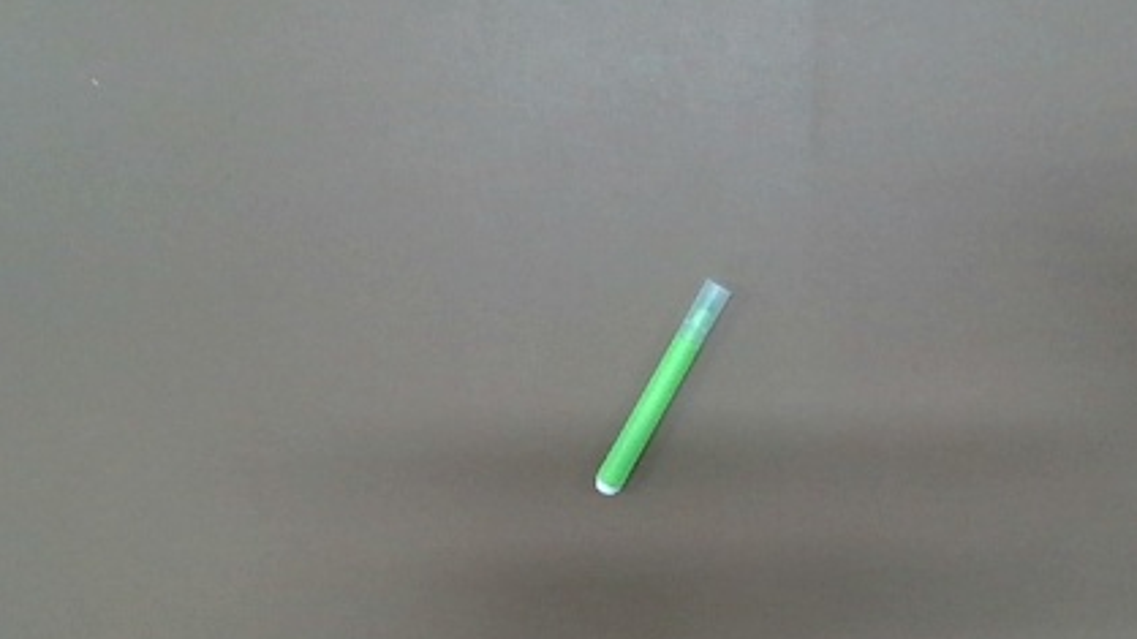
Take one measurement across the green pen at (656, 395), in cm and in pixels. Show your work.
Actual size ≈ 13.4 cm
Edge pixels: (602, 493), (719, 285)
Apparent size = sqrt((719 - 602)^2 + (493 - 285)^2) = 239 px
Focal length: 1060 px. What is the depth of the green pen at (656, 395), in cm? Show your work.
Depth = focal length * actual size / apparent size = 1060 * 13.4 / 239 = 59.4 cm
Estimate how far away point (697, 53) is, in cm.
55.6
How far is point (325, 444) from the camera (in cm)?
59.9
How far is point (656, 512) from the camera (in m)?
0.60
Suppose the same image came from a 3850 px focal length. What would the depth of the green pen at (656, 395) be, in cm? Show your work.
Depth = focal length * actual size / apparent size = 3850 * 13.4 / 239 = 215.9 cm
